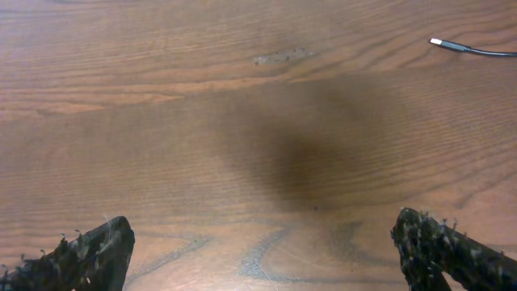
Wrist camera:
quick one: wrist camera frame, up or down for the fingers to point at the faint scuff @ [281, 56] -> up
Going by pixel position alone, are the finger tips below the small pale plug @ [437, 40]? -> yes
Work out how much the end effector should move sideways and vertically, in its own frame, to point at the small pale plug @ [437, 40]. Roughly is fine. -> right by 24 cm and up by 5 cm
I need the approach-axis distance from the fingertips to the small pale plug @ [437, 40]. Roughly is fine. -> 30 cm
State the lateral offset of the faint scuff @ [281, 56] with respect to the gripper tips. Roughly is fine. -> right by 3 cm
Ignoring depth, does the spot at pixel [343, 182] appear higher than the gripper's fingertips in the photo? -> yes
